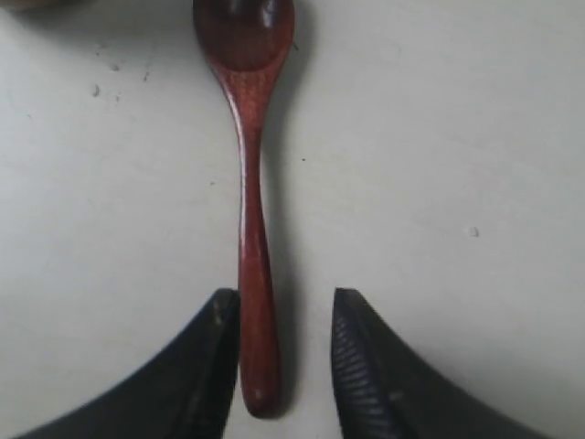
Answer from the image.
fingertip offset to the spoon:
Left: 2 cm, up: 7 cm and forward: 9 cm.
